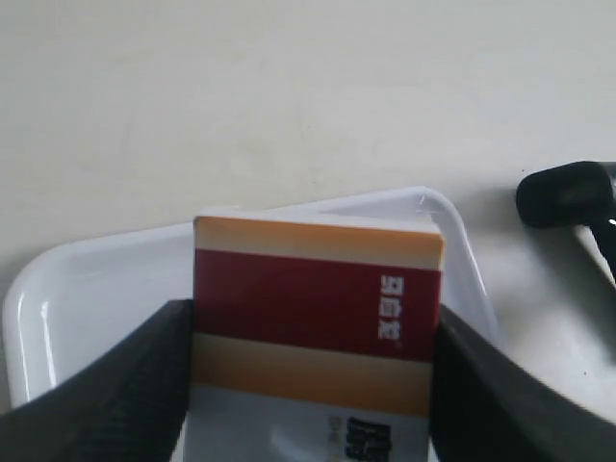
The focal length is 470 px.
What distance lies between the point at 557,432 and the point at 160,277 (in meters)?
0.216

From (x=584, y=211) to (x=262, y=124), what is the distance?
8.21 inches

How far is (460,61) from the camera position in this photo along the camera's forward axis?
380mm

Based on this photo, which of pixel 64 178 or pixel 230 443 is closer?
pixel 230 443

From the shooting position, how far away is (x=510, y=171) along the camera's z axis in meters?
0.360

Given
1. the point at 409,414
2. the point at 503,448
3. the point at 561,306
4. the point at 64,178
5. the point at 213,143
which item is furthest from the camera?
the point at 561,306

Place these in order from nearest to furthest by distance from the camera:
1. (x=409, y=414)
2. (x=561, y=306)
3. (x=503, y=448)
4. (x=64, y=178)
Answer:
(x=503, y=448)
(x=409, y=414)
(x=64, y=178)
(x=561, y=306)

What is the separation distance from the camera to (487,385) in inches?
3.17

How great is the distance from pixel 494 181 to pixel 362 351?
0.282 metres

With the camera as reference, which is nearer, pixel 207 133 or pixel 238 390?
pixel 238 390

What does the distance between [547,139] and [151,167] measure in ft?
1.008

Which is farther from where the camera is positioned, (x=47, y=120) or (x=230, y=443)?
(x=47, y=120)

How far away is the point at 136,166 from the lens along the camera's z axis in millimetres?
265

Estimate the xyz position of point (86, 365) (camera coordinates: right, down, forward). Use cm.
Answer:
(-10.5, 7.4, 22.8)

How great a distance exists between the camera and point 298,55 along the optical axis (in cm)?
32.6

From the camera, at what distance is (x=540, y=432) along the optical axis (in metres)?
0.066

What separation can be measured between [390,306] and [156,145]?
207 millimetres

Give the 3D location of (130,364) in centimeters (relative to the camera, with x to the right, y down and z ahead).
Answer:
(-3.1, 2.7, 8.5)

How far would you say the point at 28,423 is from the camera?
0.215 feet

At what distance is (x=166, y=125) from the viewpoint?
0.914 feet

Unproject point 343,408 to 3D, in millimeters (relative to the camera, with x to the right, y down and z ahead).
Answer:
(8, 44, 106)

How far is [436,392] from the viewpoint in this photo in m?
0.104

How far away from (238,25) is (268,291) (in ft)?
0.844
